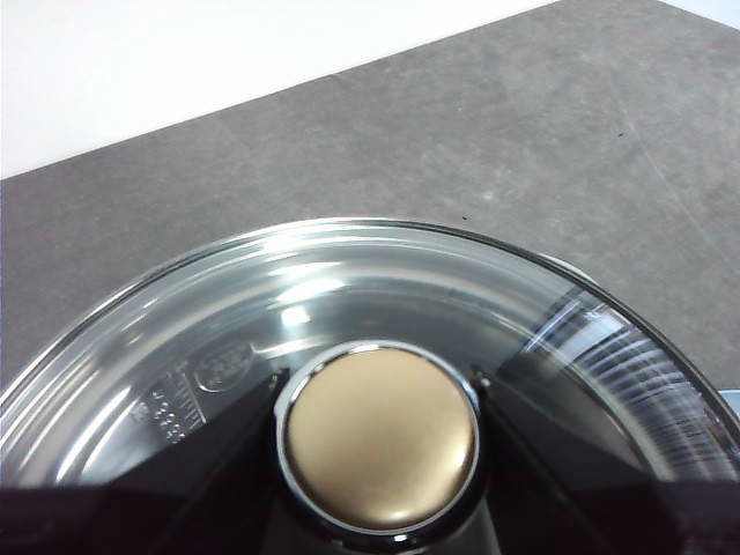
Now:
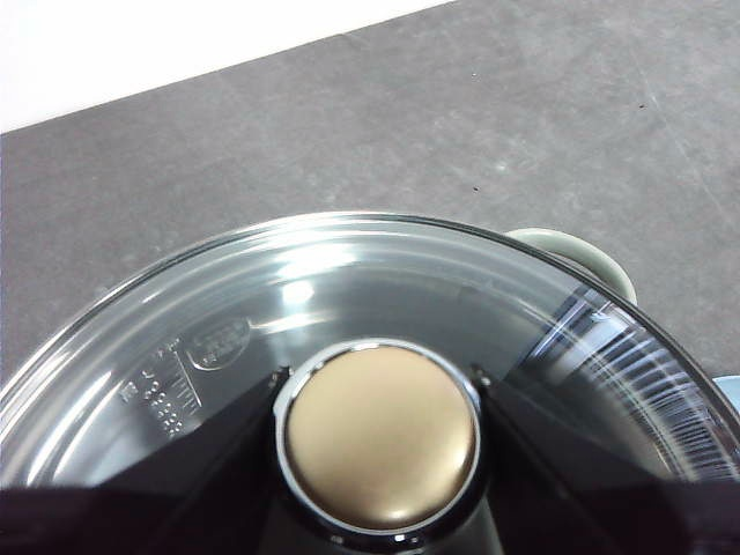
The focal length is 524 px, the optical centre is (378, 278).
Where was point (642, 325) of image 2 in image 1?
moved
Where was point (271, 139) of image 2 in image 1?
[266, 176]
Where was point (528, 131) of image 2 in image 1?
[513, 161]
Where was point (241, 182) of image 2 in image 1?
[238, 218]
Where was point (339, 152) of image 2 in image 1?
[332, 186]
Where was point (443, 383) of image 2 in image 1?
moved
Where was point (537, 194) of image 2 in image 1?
[523, 221]
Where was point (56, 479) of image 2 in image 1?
hidden
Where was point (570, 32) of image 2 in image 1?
[550, 67]
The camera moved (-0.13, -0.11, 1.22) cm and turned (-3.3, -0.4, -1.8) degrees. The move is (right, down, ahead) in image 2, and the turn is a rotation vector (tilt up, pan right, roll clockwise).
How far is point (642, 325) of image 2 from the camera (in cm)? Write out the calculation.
In image 1: it moved, so can't triangulate
Depth by eye ≈ 18.2 cm
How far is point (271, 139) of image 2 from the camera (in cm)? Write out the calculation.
In image 1: (266, 176)
Lens distortion: small
With the camera's turn undone = (266, 176) rotated by (3.3, 0.4, 1.8) degrees = (272, 141)
Parallax in y = 141 - 139 = 2 px, too small to triangulate
Depth by eye ≈ 47.9 cm
